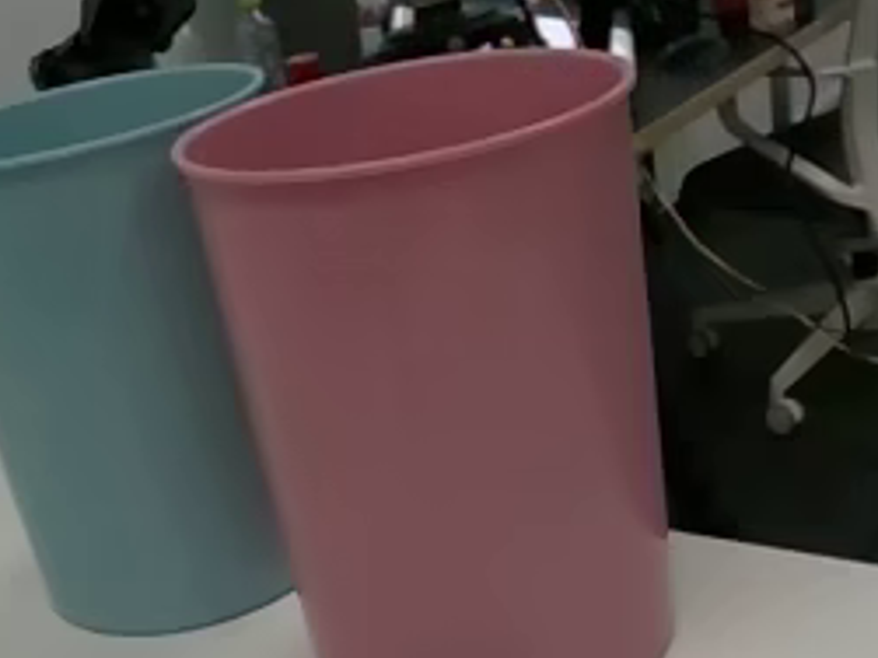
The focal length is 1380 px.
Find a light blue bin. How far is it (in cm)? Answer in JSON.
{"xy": [78, 278], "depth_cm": 54.7}
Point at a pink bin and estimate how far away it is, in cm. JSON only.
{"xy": [445, 362], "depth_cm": 44.3}
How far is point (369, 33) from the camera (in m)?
2.349
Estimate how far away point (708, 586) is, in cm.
57.6
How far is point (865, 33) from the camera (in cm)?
221.3
